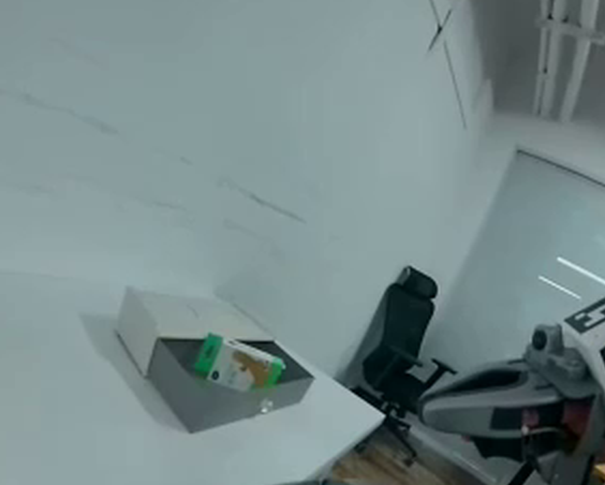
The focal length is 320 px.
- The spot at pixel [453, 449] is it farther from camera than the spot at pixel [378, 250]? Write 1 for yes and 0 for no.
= 1
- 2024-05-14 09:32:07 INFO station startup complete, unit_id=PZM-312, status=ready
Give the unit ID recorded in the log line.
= The unit ID in the log line is PZM-312.
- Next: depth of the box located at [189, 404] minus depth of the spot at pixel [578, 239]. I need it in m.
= -1.63
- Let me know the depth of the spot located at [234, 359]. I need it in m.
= 0.45
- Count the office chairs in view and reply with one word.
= One
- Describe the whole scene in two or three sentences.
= A tilted view shows a white table holding a small white and grey drawer box, with a green and white package resting in its open drawer. Behind it are a pale marbled wall and a black office chair on a wooden floor. Part of a grey robotic arm or gripper is visible at the right.
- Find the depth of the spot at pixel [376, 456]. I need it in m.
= 1.66
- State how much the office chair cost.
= The photo doesn't show what the chair cost, so I can't tell.
